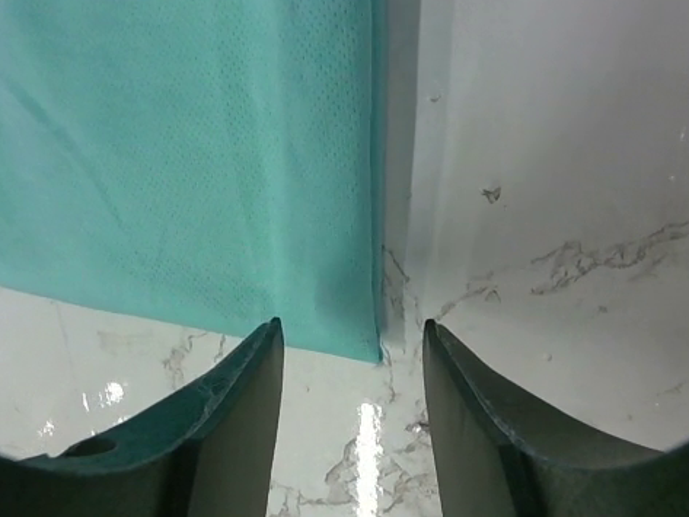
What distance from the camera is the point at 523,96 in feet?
0.437

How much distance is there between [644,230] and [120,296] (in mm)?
157

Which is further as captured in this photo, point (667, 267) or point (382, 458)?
point (382, 458)

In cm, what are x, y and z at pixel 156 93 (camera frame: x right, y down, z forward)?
(-5.1, -4.4, 15.4)

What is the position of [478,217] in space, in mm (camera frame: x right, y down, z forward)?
(35, -11, 149)

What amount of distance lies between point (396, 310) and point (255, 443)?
0.235 ft

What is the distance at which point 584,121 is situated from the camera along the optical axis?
130 millimetres

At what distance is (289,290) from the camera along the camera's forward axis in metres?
0.171

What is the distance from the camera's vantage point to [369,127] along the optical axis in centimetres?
14.1

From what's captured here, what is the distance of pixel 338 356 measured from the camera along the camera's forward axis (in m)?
0.187

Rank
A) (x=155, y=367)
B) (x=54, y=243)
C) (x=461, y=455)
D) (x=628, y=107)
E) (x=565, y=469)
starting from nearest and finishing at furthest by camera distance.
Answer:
(x=565, y=469), (x=461, y=455), (x=628, y=107), (x=54, y=243), (x=155, y=367)

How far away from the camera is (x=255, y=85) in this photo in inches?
5.71

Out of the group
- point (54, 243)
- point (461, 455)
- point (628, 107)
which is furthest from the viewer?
point (54, 243)

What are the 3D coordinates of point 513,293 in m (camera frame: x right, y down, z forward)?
(0.046, 0.009, 0.153)

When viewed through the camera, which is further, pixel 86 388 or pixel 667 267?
pixel 86 388

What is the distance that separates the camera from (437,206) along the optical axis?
15.3cm

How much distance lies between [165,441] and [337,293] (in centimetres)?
9.3

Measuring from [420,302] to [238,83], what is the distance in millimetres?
78

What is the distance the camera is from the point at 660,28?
0.117 m

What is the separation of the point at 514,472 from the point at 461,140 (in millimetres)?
96

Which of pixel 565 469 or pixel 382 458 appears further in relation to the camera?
pixel 382 458

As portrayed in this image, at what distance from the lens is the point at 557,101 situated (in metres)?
0.130

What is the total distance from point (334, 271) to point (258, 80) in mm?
56
